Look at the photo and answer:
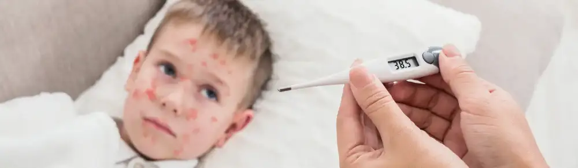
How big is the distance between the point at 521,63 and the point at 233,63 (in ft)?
1.61

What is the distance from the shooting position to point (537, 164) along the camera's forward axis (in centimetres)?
58

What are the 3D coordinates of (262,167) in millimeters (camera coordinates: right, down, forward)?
(-42, 132, 810)

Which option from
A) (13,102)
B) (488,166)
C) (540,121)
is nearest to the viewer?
(488,166)

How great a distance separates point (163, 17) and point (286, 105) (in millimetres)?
266

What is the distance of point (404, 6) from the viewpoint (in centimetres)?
89

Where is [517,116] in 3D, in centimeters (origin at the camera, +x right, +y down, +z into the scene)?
(27, 4, 60)

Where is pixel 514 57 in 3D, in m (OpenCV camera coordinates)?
(0.39, -0.05, 0.87)

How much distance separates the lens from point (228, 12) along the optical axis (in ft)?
2.75

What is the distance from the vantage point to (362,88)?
0.56m

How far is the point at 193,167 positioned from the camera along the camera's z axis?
0.82 m

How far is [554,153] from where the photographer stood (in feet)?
3.15

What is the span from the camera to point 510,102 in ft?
2.01

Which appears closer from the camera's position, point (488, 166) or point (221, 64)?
point (488, 166)

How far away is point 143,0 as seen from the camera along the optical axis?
0.92 meters

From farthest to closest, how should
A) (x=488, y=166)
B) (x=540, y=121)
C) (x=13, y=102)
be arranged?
(x=540, y=121) → (x=13, y=102) → (x=488, y=166)

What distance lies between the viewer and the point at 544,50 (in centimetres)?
89

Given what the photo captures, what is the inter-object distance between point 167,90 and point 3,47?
0.25 meters

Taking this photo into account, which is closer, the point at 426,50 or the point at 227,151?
the point at 426,50

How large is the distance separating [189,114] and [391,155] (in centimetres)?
35

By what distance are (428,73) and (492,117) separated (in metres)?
0.09

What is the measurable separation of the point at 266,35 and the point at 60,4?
1.10 ft

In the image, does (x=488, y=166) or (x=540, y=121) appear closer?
(x=488, y=166)
